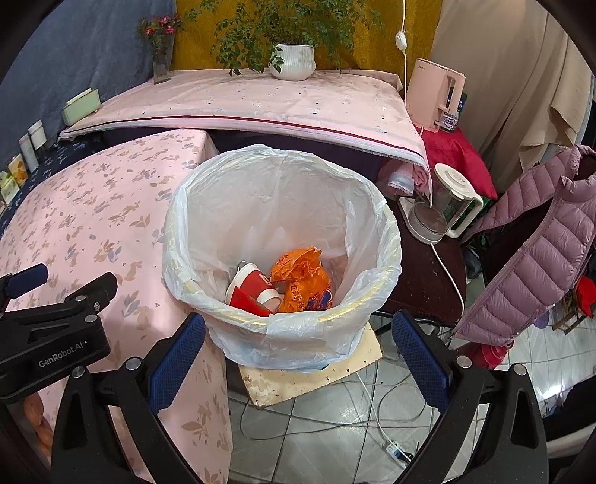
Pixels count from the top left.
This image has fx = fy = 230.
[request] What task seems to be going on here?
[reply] Throwing away or collecting rubbish
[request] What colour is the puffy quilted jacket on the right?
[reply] The quilted jacket is a dusty pink-purple.
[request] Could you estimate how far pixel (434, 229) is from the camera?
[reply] about 23.4 in
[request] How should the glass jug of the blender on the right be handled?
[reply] Grip it firmly by its handle and keep it upright so the jug doesn't get knocked or dropped.
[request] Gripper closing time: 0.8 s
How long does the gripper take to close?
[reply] 0.8 s
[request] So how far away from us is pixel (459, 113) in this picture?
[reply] about 23.2 in
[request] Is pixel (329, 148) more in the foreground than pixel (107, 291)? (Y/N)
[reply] N
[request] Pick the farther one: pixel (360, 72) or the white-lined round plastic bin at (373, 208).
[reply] pixel (360, 72)
